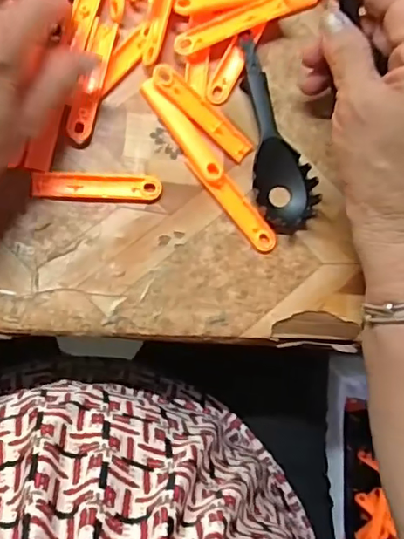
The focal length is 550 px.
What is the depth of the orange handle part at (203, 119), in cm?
34.2
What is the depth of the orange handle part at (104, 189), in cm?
33.2
